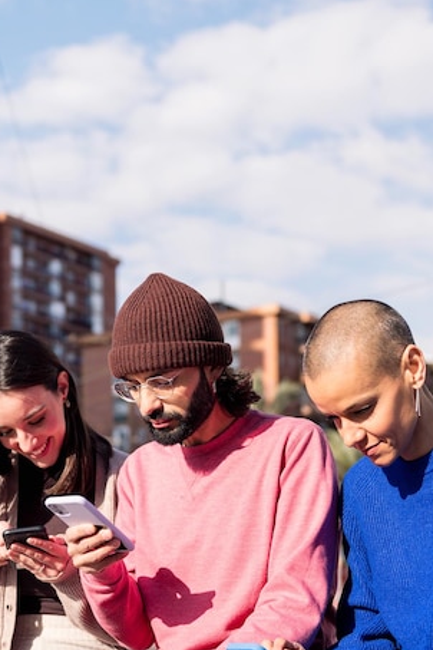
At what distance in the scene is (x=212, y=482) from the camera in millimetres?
3217

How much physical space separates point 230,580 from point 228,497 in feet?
0.74

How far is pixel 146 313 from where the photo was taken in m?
3.25

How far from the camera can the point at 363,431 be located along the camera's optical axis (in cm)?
277

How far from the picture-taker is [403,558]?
2796 millimetres

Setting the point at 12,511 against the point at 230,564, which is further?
the point at 12,511

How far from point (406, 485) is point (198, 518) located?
0.62 meters

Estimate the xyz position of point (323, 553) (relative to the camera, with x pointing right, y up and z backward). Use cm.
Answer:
(28, -59, -305)

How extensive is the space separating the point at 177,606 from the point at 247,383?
2.16 feet

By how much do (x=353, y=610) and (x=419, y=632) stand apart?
295mm

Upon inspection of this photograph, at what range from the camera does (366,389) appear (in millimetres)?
2724

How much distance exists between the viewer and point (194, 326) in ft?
10.7

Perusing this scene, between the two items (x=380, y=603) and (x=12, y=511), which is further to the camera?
(x=12, y=511)

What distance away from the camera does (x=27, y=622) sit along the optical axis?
3.70 m

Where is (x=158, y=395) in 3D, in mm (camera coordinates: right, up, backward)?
(-159, -193, -3223)

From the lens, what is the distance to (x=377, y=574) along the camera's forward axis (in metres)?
2.88

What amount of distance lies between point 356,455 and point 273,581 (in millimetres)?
47595

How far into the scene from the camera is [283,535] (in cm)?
306

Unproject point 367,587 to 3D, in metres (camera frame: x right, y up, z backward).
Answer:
(0.38, -0.66, -2.95)

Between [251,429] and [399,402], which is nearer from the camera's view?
[399,402]

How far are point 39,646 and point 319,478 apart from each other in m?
1.13
